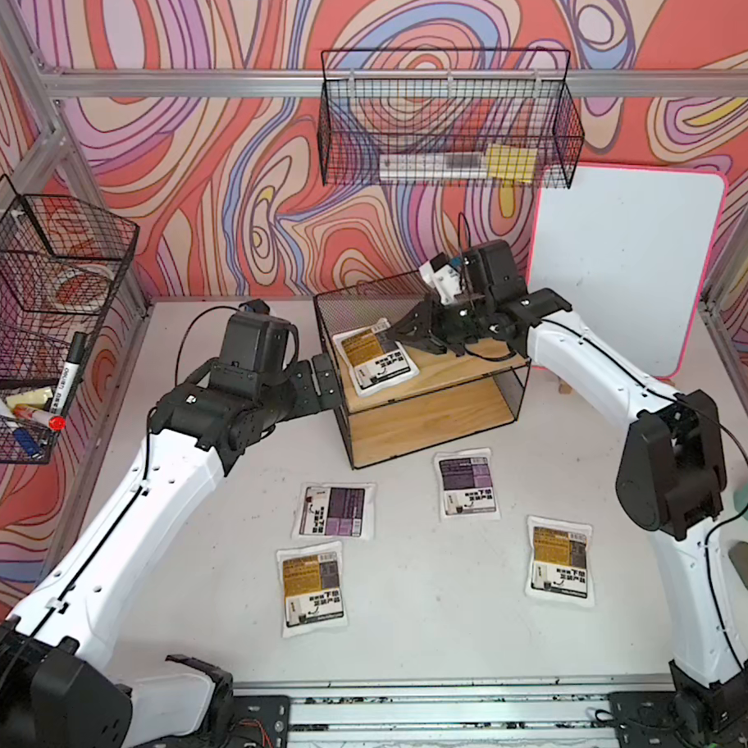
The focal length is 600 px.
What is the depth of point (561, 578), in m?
0.86
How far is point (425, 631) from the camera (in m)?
0.83
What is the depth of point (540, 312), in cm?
71.6
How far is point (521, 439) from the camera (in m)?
1.02
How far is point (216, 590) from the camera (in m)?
0.89
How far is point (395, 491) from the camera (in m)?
0.96
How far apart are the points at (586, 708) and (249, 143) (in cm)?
98.3
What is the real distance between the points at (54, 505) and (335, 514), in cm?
46.3
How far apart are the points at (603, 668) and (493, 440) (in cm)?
36.9
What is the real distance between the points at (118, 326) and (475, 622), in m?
0.87
